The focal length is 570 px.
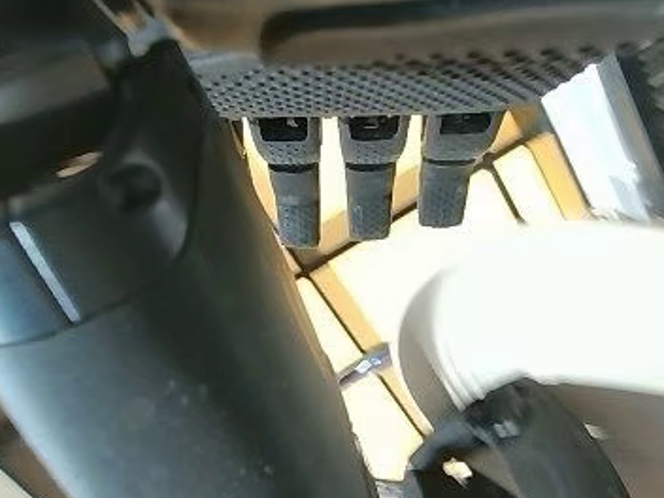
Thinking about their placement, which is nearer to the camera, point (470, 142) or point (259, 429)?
point (259, 429)

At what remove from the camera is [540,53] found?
0.069m

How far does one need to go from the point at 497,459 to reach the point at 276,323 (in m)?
0.242

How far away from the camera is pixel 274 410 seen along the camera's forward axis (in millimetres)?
65

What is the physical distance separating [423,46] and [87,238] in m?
0.039

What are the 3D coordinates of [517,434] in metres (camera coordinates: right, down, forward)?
(0.087, 0.087, 0.259)

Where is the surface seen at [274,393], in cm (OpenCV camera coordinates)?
(-0.7, 1.7, 6.5)

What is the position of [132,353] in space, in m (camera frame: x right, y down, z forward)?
(-0.019, 0.010, 0.054)

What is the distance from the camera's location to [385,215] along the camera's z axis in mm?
180

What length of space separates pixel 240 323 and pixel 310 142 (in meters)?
0.093

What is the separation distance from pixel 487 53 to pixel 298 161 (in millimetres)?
88

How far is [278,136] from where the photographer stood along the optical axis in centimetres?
14.4

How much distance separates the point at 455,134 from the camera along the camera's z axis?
0.481 feet

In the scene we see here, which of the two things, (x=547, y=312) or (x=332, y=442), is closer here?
(x=332, y=442)

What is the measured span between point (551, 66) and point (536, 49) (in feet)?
0.045

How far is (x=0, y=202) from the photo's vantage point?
4.9 centimetres

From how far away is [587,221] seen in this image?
0.763 feet

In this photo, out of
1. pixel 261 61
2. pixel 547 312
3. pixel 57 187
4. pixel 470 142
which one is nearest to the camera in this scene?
pixel 57 187

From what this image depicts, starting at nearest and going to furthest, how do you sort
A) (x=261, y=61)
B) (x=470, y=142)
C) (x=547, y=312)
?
(x=261, y=61)
(x=470, y=142)
(x=547, y=312)

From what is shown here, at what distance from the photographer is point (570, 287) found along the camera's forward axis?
0.831 ft

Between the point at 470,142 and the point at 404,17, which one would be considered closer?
the point at 404,17

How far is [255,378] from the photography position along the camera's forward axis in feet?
0.204
